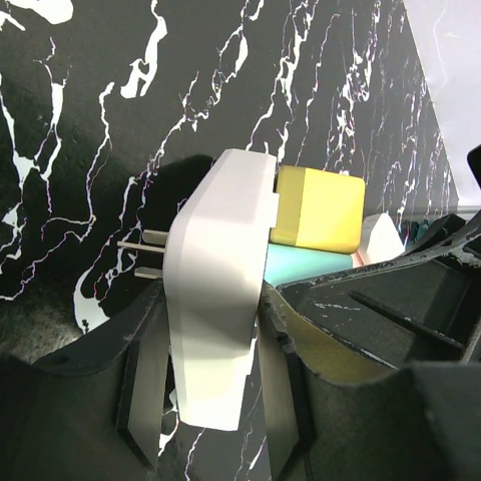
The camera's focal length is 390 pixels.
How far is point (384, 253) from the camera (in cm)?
33.6
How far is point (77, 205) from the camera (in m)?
0.167
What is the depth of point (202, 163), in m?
0.226
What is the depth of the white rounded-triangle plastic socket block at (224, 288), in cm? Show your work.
True size ≈ 3.2 cm
Edge pixels: (163, 278), (260, 295)
Apparent size = sqrt((260 - 163)^2 + (295 - 278)^2) = 98 px
Depth = focal length * true size / apparent size = 390 * 3.2 / 98 = 12.7 cm
